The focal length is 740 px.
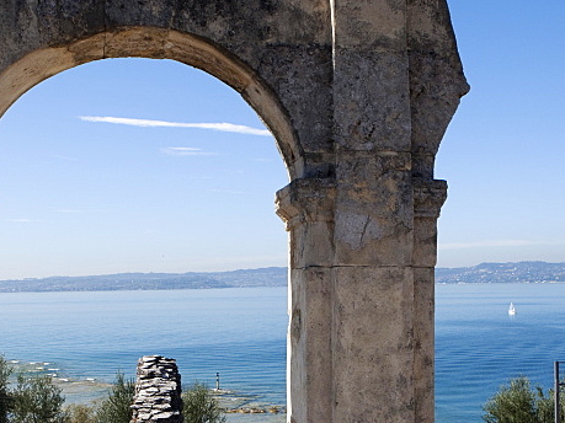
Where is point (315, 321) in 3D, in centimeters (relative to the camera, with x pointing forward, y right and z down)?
(449, 20, 68)

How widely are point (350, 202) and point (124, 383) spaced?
15449 millimetres

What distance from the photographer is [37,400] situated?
1916 centimetres

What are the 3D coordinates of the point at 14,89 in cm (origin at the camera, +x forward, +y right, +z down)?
(487, -171, -77)

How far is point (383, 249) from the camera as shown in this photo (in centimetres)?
450

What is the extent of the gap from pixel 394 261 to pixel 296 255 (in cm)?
71

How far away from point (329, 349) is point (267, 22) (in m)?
2.03

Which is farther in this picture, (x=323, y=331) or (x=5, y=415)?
(x=5, y=415)

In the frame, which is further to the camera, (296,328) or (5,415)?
(5,415)

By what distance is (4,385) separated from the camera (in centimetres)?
1799

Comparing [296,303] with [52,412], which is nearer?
[296,303]

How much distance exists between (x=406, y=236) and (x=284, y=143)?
3.56 ft

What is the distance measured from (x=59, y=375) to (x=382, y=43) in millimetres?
52875

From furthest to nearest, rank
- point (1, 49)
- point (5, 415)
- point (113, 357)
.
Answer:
point (113, 357) → point (5, 415) → point (1, 49)

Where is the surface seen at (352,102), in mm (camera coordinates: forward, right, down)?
(4592, 427, -651)

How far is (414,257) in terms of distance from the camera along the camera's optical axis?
4.62m

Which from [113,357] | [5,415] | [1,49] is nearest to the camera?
[1,49]

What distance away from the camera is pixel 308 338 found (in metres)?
4.47

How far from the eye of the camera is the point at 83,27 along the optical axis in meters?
4.51

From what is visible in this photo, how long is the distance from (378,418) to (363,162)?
156 centimetres

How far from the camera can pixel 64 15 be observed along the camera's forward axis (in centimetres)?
449

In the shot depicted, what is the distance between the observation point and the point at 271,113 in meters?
5.00

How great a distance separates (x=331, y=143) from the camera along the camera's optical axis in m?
4.61
